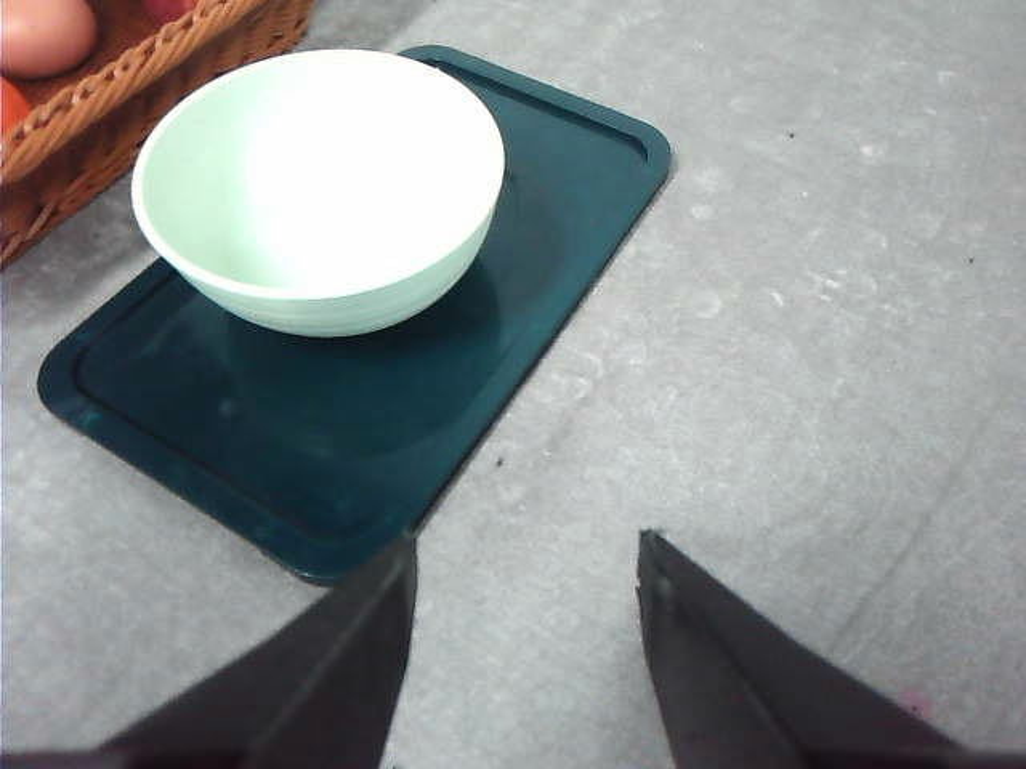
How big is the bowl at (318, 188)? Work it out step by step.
True size ≈ 12.7 cm
Opposite edges: (132, 193), (497, 193)
Size in the image = 497 - 132 = 365 px
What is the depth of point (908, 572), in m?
0.256
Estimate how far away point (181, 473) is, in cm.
26.1
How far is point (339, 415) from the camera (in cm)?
28.0
